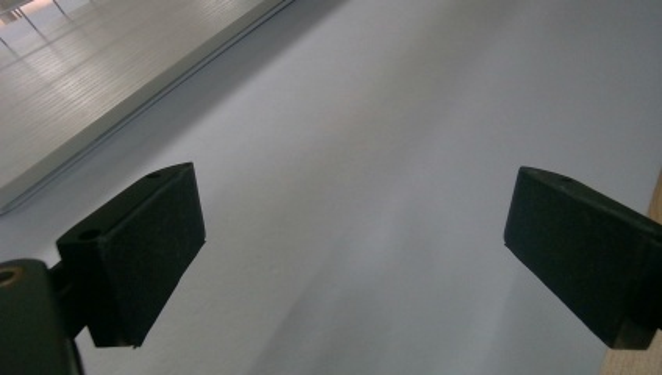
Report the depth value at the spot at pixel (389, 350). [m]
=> 0.128 metres
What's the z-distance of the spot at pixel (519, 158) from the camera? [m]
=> 0.175 metres
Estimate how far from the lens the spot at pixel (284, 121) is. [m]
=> 0.206 metres
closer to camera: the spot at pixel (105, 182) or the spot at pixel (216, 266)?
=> the spot at pixel (216, 266)
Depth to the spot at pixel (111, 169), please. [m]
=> 0.196 metres
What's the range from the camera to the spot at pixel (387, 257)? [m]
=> 0.150 metres
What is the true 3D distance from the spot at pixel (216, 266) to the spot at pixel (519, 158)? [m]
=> 0.160 metres
